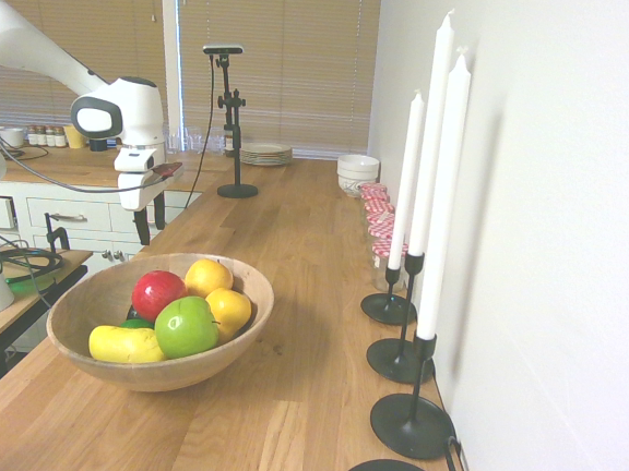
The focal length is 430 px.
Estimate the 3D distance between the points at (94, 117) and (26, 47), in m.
0.188
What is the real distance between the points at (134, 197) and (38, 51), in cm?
35.6
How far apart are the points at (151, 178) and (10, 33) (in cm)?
36.6
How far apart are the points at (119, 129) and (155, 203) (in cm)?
20.8
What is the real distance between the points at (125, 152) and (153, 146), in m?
0.057
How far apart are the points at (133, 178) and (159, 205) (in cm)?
16.6
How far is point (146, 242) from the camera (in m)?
0.940
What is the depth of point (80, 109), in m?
0.838
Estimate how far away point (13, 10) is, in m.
0.827
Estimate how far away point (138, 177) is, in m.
0.847
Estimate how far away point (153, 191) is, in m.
0.931
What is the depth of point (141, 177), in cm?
84.9
